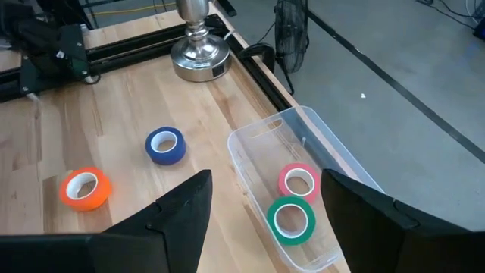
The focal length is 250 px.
1. Going to the green roll at column 289, row 238 after the blue roll at column 169, row 156, would the gripper head right or left?
right
2. If the photo were flipped upside down, which of the green roll at column 289, row 238 or the blue roll at column 169, row 156 would end up nearer the bottom edge?
the blue roll
3. Turn the image a quarter turn counterclockwise. Which of the pink roll at column 295, row 170 or the green roll at column 289, row 238 would then be further left?
the pink roll
